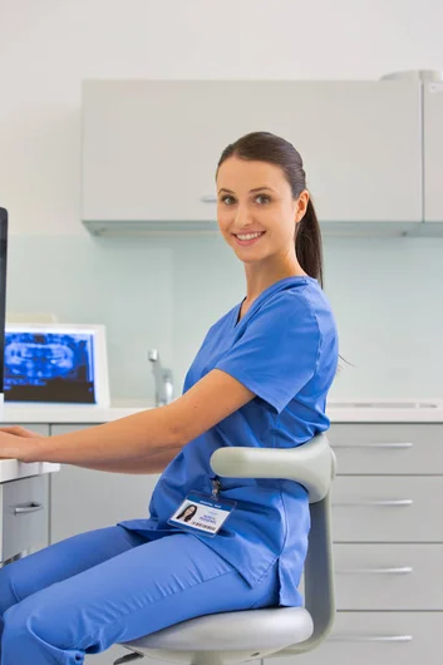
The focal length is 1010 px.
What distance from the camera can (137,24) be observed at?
3.46 meters

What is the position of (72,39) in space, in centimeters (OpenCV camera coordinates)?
(-51, -100, 346)

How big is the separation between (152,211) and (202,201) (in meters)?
0.16

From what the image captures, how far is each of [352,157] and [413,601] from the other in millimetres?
1340

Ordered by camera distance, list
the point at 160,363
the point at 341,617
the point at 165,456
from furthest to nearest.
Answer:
the point at 160,363 → the point at 341,617 → the point at 165,456

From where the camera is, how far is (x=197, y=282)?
3.44 meters

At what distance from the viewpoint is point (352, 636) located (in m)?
2.77

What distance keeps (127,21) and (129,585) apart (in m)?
2.48

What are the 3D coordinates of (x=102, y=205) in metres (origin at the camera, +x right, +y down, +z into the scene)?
(-0.37, -0.39, 3.12)

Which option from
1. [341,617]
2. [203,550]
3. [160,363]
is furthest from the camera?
[160,363]

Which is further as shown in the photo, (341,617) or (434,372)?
(434,372)

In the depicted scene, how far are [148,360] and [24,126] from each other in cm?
90

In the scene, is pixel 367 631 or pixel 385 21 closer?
pixel 367 631

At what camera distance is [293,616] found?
5.00 ft

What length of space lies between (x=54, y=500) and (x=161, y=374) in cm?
55

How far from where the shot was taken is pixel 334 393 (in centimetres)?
342

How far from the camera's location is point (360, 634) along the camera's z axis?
9.10 feet

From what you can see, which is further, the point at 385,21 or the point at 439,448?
the point at 385,21

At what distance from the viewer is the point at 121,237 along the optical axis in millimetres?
3437

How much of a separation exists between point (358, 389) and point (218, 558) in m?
1.98

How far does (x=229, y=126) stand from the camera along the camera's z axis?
10.3 ft

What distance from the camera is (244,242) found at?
5.72 feet

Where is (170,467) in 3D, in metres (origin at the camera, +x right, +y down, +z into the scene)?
(-0.09, 0.23, 1.75)
